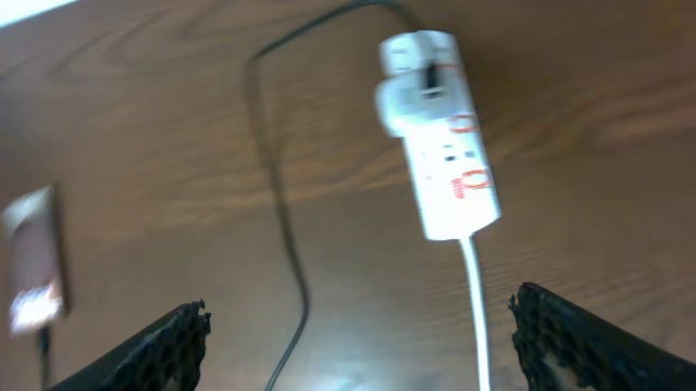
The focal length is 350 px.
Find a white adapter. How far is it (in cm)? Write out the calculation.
Position in the image: (426, 114)
Edge pixels: (405, 34), (487, 336)
Apparent span = √((487 - 405)² + (336 - 34)²) = 313 px
Physical span ≈ 29.6 cm
Depth = focal length × physical span / apparent span = 350 × 29.6 / 313 = 33.1 cm
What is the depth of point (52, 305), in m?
0.410
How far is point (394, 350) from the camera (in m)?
0.331
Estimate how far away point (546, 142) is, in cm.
33.2
